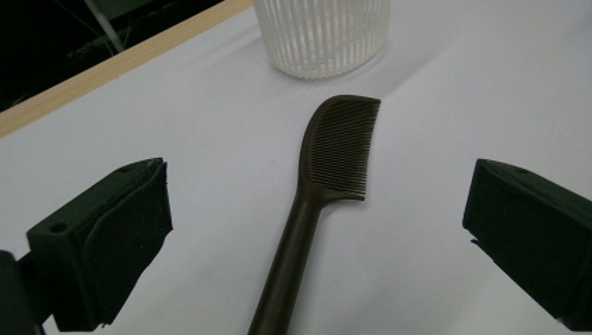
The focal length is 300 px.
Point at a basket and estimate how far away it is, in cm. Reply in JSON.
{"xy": [321, 35], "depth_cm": 24.9}
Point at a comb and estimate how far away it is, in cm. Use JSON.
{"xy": [338, 150], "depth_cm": 22.3}
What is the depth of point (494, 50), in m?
0.277
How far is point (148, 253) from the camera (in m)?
0.080
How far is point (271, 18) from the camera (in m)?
0.250
